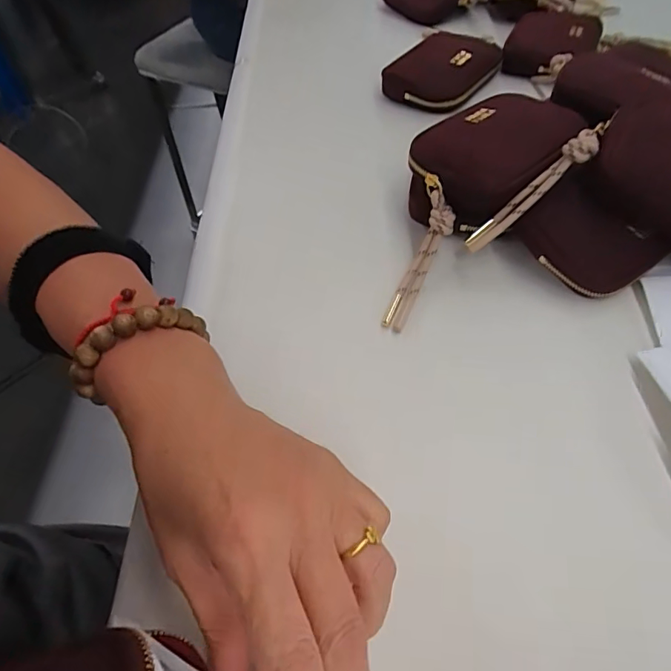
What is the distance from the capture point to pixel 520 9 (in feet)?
1.734

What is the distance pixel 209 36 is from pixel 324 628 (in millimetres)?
1159

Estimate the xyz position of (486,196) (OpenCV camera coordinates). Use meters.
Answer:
(0.098, -0.090, 0.314)

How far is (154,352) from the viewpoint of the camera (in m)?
0.225

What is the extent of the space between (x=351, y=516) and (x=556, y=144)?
0.257m

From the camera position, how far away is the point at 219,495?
6.73 inches

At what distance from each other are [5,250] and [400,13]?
1.737ft

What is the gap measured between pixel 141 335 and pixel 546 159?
0.843 feet

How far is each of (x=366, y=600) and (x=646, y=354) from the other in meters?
0.197

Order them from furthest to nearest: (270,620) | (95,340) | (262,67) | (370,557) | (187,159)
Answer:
1. (187,159)
2. (262,67)
3. (95,340)
4. (370,557)
5. (270,620)

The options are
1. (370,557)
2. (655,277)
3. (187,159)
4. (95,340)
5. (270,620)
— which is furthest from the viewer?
(187,159)

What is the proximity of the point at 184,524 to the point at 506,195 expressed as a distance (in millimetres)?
260

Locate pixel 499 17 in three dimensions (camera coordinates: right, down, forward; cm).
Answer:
(18.4, -35.7, 54.2)

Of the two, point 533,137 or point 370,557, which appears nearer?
point 370,557

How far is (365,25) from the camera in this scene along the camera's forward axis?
62.2 cm

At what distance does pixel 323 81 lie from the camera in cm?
72.5

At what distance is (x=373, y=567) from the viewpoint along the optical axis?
181 mm

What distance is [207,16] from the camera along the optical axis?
99.3 centimetres

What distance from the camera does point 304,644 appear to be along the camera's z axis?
15.1 cm

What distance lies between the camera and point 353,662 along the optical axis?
0.162 metres

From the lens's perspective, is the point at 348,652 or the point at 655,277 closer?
the point at 348,652

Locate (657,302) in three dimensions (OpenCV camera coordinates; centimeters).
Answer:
(19.0, -2.0, 28.2)

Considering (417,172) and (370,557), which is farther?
(417,172)
